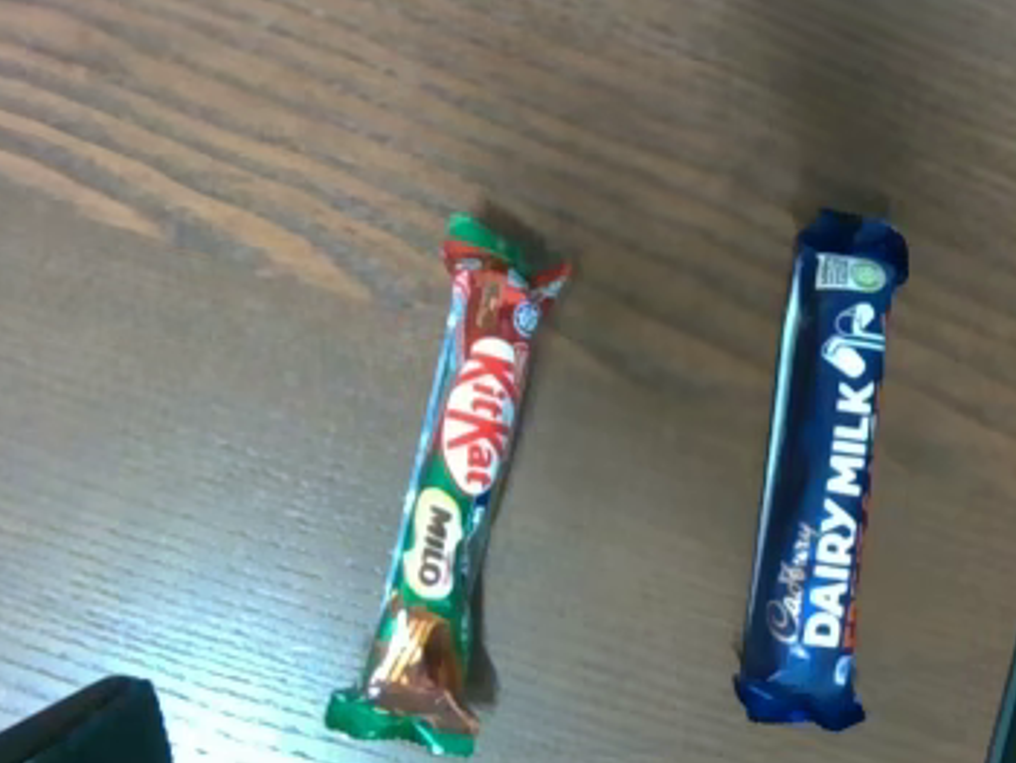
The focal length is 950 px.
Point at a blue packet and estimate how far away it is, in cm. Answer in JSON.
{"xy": [793, 683], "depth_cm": 25.7}
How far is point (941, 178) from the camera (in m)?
0.297
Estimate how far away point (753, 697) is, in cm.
26.0
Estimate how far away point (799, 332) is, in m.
0.272
